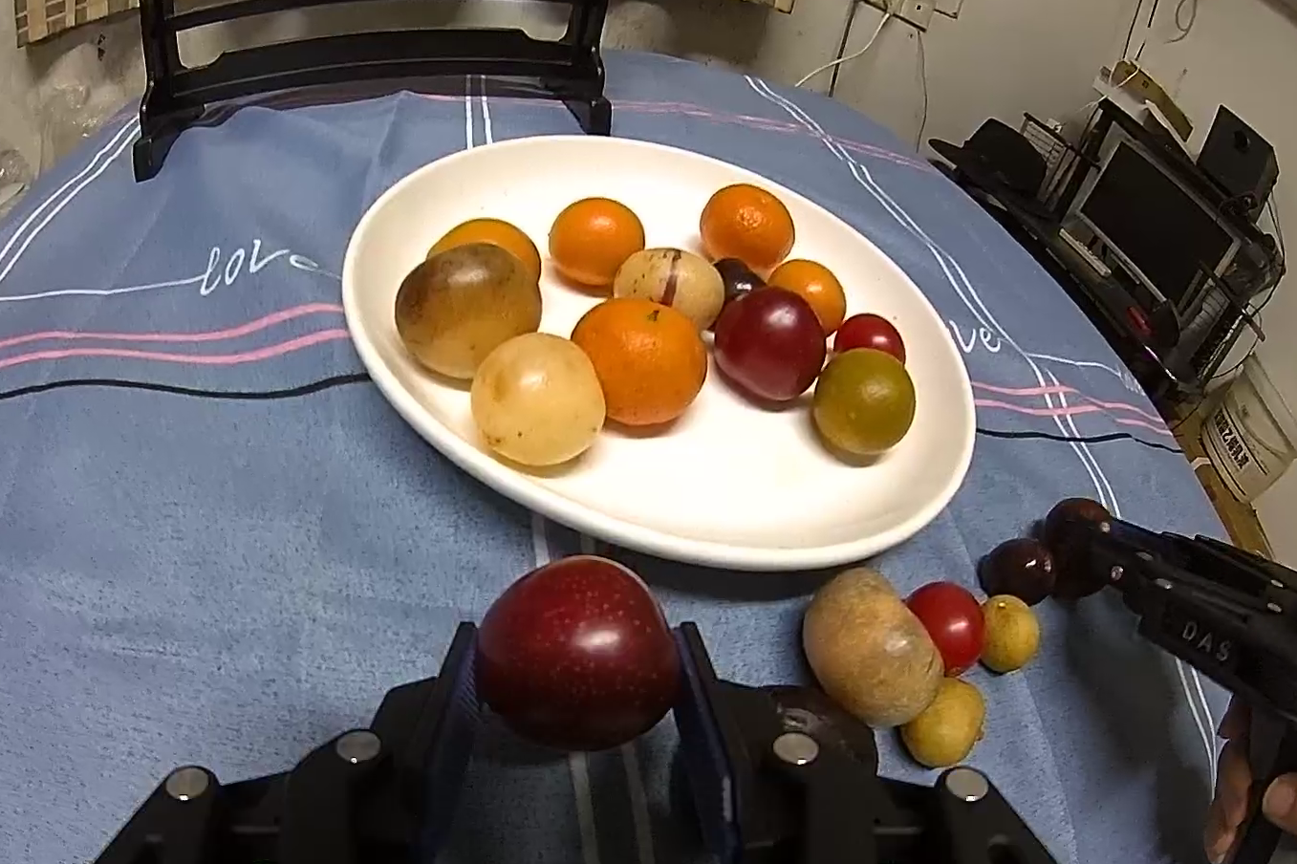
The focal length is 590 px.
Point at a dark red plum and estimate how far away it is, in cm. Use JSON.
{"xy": [580, 651], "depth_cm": 9.5}
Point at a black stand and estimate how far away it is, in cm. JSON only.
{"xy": [375, 63], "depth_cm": 34.5}
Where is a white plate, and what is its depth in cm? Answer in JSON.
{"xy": [767, 512], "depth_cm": 18.2}
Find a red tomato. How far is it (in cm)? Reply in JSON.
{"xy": [948, 627], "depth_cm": 14.4}
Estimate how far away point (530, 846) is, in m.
0.119
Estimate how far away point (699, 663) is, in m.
0.101
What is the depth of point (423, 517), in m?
0.167
